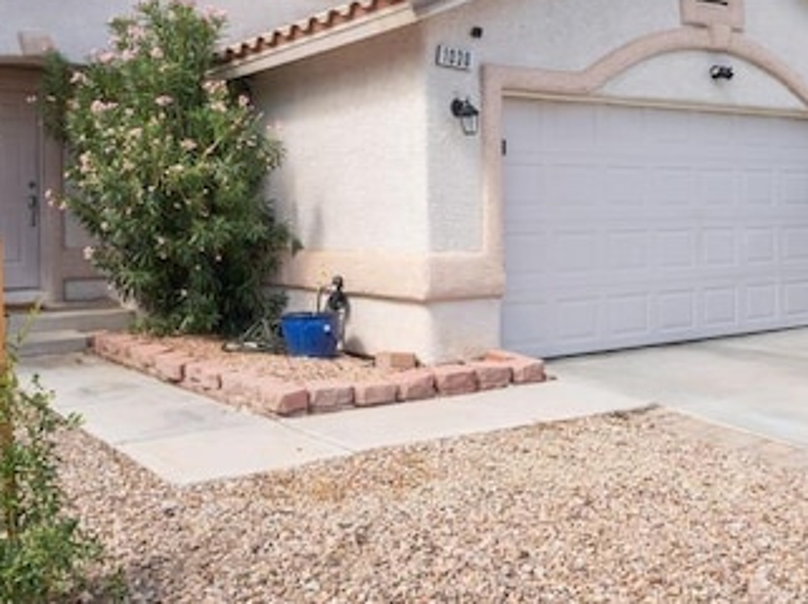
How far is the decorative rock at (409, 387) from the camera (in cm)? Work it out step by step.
Endpoints: (395, 389), (434, 380)
True size ≈ 30.1 cm
Size in the image = sqrt((434 - 395)^2 + (389 - 380)^2) = 40 px
Focal length ≈ 1020 px
Distance from the camera = focal length * true size / size in the image = 1020 * 30.1 / 40 = 767.5 cm
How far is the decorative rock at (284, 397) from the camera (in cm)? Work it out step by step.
Endpoints: (259, 399), (309, 399)
True size ≈ 34.6 cm
Size in the image = 309 - 259 = 50 px
Distance from the camera = focal length * true size / size in the image = 1020 * 34.6 / 50 = 705.8 cm
